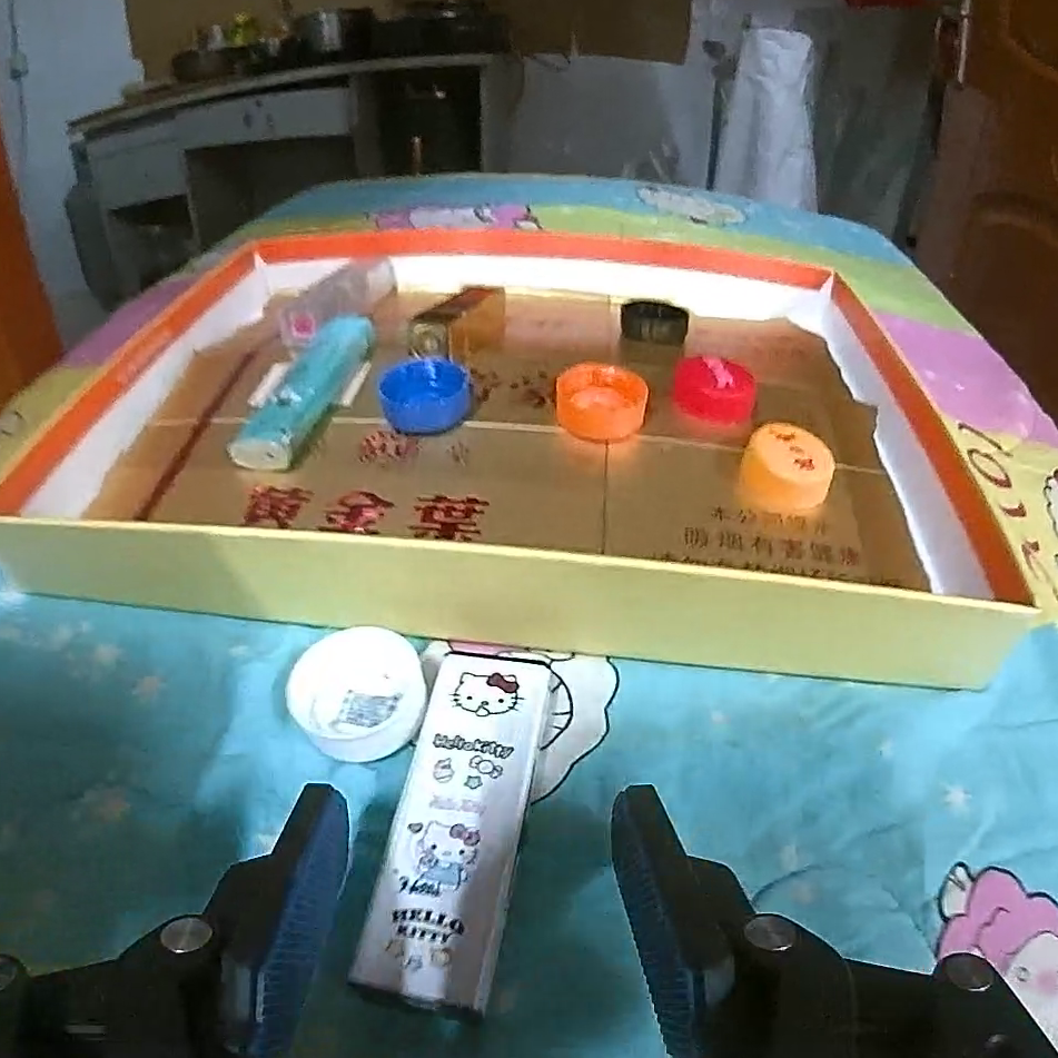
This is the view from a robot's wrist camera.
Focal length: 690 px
If you flipped this picture across its vertical axis, on which side of the orange cap at (x=784, y=471) would the white lighter be: right or left? Answer: right
Suppose a sound pulse were emitted from the camera. Which would it hit sooner, the orange cap at (x=784, y=471) or the white lighter? Answer: the white lighter
Split the photo with one vertical cut so the orange cap at (x=784, y=471) and the white lighter land in different parts: is the orange cap at (x=784, y=471) in the right or left part? Answer: right
If a gradient fades the image to black at its bottom edge, which of the orange cap at (x=784, y=471) or the white lighter would be dimmed more? Answer: the white lighter
